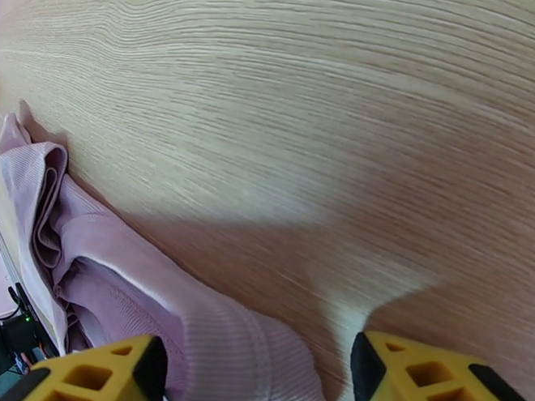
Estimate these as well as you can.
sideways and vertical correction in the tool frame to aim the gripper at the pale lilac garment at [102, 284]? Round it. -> 9 cm left / 5 cm down
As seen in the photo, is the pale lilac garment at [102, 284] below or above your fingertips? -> above
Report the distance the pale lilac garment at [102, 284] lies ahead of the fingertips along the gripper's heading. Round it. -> 7 cm
